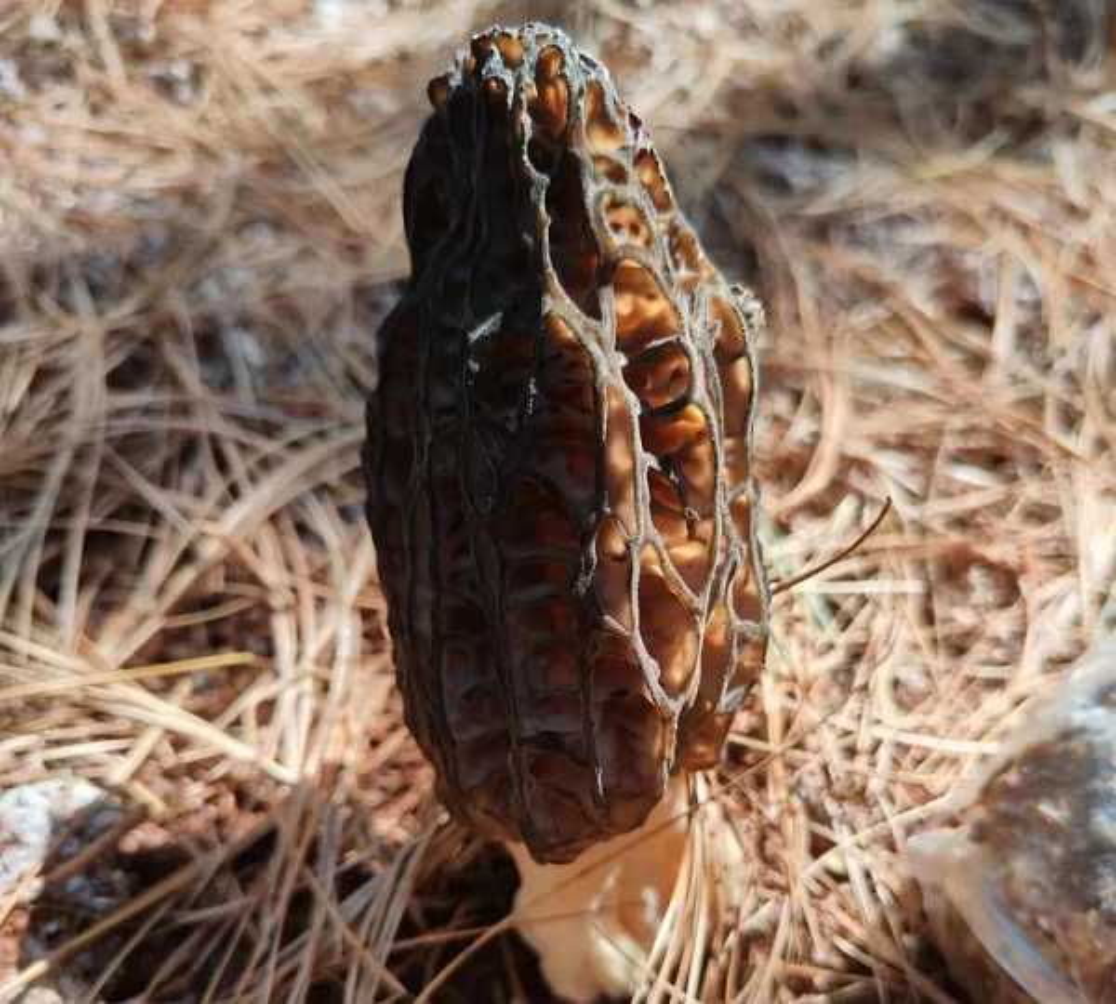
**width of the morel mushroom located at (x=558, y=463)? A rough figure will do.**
~4cm.

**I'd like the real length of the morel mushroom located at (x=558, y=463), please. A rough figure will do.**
~9cm.

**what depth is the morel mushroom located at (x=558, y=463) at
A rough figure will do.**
~19cm.

